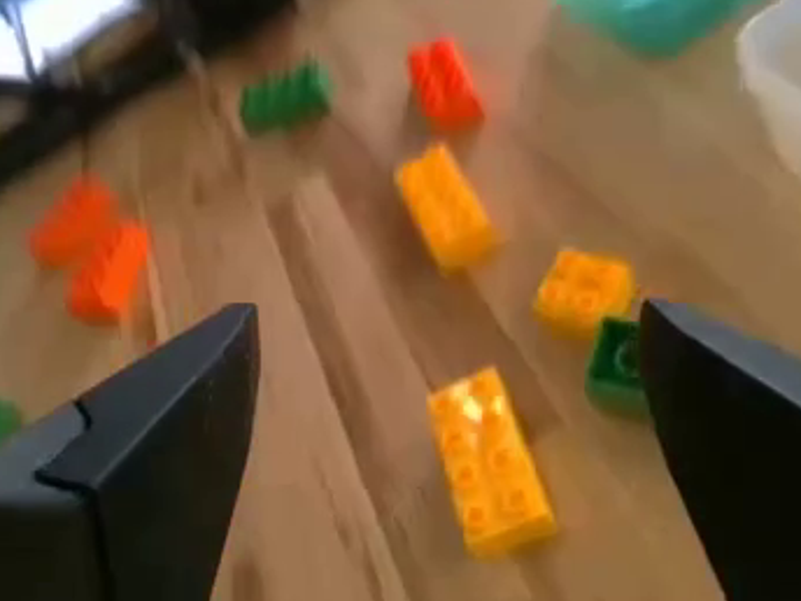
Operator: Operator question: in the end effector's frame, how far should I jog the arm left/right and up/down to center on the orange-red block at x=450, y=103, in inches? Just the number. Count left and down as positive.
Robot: -1.1, 1.8
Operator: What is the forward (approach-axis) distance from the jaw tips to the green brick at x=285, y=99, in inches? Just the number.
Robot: 16.4
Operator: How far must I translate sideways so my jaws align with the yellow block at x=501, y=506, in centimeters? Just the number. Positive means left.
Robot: -3.2
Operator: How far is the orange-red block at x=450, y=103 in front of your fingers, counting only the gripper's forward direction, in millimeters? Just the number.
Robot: 340
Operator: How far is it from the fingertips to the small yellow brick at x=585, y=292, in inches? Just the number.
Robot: 8.7
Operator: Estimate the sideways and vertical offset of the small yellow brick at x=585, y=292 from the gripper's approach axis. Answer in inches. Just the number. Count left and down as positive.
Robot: -2.9, 3.6
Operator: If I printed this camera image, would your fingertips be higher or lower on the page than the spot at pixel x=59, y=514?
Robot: higher
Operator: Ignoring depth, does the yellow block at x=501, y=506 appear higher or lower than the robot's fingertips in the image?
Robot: lower
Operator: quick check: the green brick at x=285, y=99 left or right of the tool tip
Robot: left
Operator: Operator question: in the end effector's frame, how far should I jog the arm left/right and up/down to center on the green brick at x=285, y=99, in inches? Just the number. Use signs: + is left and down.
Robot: 3.2, 2.4
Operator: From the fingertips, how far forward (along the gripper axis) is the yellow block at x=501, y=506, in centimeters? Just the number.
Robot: 12.4
